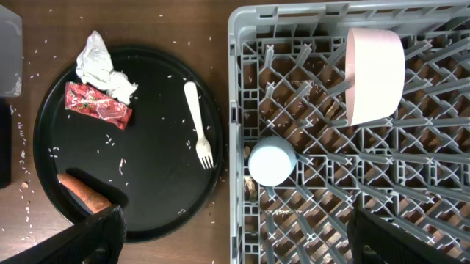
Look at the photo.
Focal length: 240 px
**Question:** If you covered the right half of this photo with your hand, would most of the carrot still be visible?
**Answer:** yes

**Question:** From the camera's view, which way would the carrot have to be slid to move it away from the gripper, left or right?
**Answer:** left

